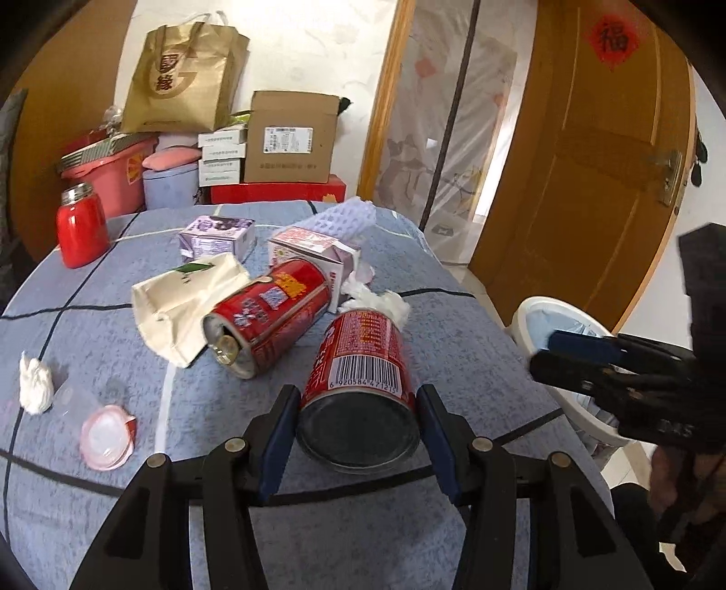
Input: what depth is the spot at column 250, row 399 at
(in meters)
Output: Around 0.156 meters.
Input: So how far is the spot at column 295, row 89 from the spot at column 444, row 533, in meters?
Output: ~1.022 meters
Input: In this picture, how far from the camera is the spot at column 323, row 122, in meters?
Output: I'd say 0.618 meters.
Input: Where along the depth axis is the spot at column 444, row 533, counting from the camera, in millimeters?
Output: Roughly 106 millimeters from the viewpoint.
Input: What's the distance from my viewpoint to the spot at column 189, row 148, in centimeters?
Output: 57.8 centimeters.
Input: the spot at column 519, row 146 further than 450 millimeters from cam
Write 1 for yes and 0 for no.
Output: 1
